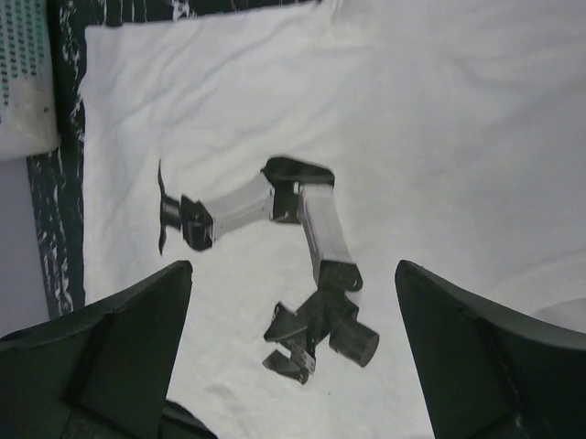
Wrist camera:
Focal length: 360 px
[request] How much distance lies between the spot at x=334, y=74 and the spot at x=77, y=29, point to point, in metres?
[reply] Roughly 0.451 m
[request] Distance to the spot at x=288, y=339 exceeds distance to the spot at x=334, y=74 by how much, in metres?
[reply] Roughly 0.057 m
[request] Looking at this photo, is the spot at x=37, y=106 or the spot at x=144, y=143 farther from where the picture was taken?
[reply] The spot at x=37, y=106
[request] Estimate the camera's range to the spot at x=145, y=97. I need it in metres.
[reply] Roughly 0.439 m
